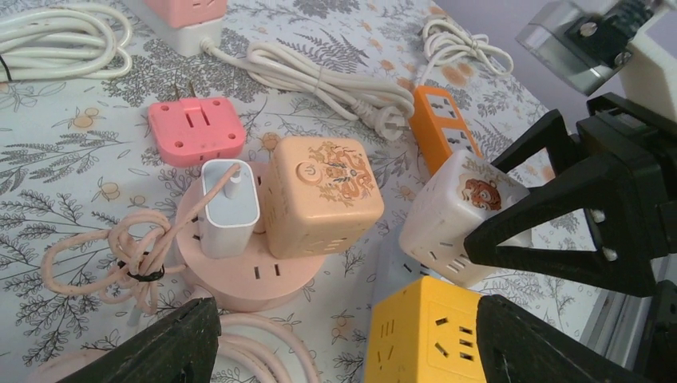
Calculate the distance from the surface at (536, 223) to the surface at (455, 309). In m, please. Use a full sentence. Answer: Between the surface at (536, 223) and the surface at (455, 309), the distance is 0.06 m.
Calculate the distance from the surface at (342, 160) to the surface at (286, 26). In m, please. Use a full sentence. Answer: Between the surface at (342, 160) and the surface at (286, 26), the distance is 0.28 m.
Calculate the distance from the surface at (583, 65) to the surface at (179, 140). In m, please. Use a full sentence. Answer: Between the surface at (583, 65) and the surface at (179, 140), the distance is 0.25 m.
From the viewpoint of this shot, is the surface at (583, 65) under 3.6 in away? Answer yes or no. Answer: no
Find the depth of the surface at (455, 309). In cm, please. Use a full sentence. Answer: From where the picture was taken, the surface at (455, 309) is about 18 cm away.
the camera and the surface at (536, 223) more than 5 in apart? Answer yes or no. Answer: yes
